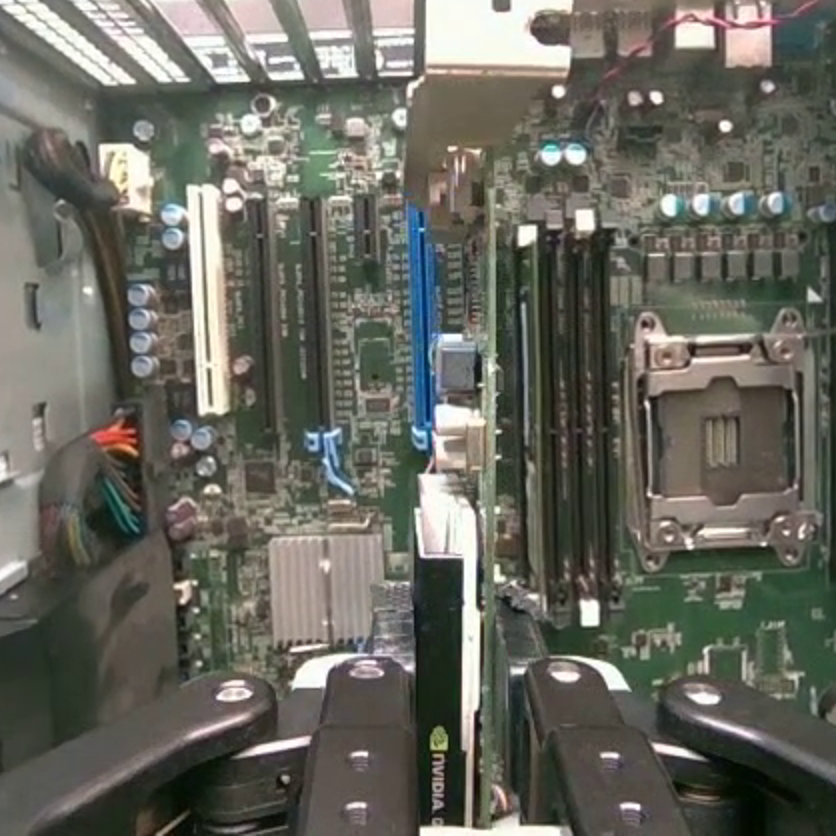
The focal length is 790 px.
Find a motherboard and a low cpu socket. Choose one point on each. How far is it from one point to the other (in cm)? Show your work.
Motherboard: at (693, 287), depth: about 30.7 cm
Low cpu socket: at (717, 411), depth: about 30.8 cm
Gap in the image plane: about 4.9 cm
Depth gap = 30.8 - 30.7 = 0.1 cm
Total distance = sqrt(gap in the image plane^2 + depth gap^2) = sqrt(4.9^2 + 0.1^2) = 4.9 cm
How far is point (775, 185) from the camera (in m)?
0.30
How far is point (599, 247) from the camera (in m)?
0.30
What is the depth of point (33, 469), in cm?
24.4
